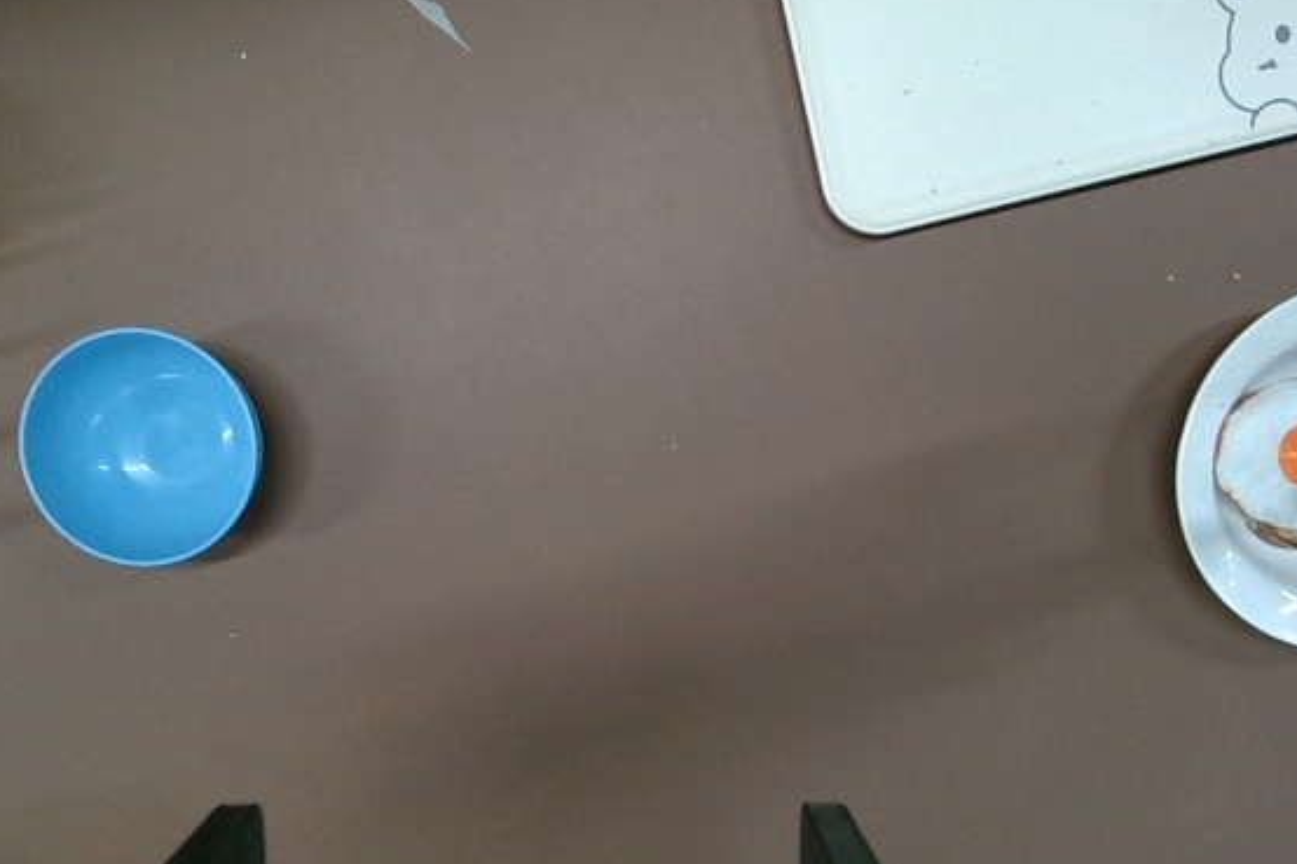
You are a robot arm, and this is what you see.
**Give your best guess for how wide the blue bowl is.**
13.2 cm

**I want to know how far the fried egg @ (x=1274, y=453) is from the plate @ (x=1279, y=588).**
8.5 cm

**How far is the fried egg from where the picture was taken?**
52.8 cm

**distance camera the blue bowl**
54.7 cm

**So how far away from us is the plate @ (x=1279, y=588) in this picture?**
54.5 cm

